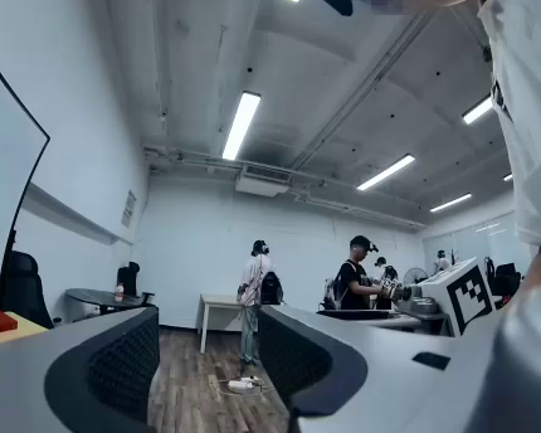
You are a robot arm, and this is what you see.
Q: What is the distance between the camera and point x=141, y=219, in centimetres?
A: The depth is 305.7 cm.
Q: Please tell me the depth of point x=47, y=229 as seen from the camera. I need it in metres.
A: It's 0.861 m away.
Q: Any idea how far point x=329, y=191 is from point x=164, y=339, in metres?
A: Somewhere around 4.494 m.
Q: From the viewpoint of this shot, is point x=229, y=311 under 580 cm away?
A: yep
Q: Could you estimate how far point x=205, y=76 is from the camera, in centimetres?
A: Approximately 190.5 cm.
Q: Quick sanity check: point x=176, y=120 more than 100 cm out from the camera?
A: yep
